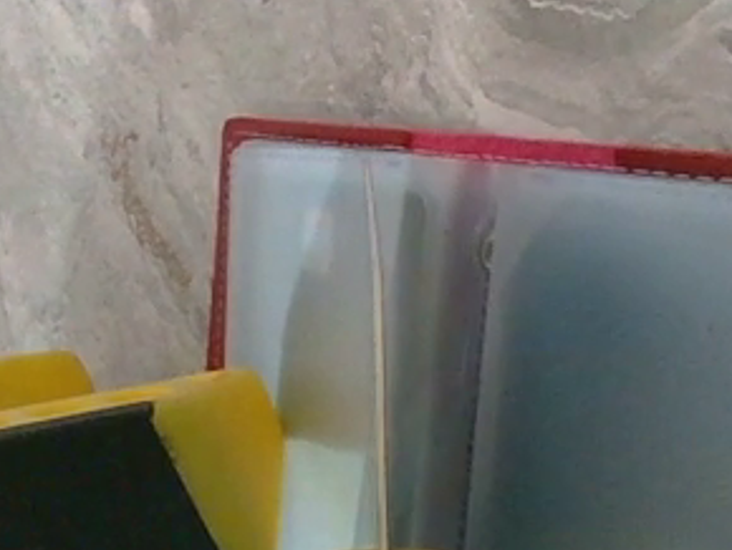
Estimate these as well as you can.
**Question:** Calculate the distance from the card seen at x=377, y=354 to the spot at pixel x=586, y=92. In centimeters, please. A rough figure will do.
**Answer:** About 4 cm

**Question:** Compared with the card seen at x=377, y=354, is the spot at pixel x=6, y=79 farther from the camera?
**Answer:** Yep

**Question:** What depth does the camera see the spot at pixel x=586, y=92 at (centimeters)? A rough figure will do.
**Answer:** About 13 cm

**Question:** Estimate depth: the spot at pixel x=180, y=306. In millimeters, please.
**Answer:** About 232 mm

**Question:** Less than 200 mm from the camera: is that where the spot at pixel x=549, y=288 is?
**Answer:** Yep

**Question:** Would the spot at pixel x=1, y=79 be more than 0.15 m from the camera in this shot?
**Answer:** Yep

